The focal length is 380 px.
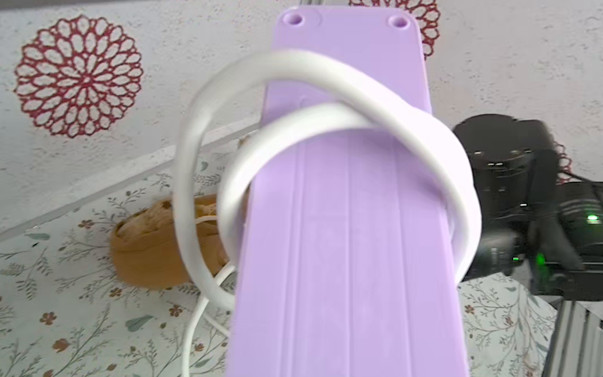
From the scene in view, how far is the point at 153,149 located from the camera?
718 millimetres

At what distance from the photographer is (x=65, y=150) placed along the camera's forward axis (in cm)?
59.2

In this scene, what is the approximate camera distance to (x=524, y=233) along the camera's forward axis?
25.1cm

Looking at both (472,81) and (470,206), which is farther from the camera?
(472,81)

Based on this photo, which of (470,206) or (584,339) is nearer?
(470,206)

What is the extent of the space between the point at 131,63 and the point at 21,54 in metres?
0.13

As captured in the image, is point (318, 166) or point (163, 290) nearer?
point (318, 166)

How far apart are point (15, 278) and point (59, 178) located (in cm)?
14.2

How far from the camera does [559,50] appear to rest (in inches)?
22.61

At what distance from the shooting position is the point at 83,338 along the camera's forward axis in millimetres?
490

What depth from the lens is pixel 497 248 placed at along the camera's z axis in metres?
0.26

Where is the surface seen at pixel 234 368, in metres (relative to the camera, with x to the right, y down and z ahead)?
(-0.013, 0.034, 0.079)

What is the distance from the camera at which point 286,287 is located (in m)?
0.09

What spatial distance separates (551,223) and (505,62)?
0.49m

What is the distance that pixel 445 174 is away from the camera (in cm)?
9.2

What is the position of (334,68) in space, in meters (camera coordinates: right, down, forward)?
(0.008, -0.026, 0.091)

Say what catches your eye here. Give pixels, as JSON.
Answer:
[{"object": "cord", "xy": [403, 119]}]

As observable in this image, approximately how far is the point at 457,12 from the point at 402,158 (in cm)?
68.1
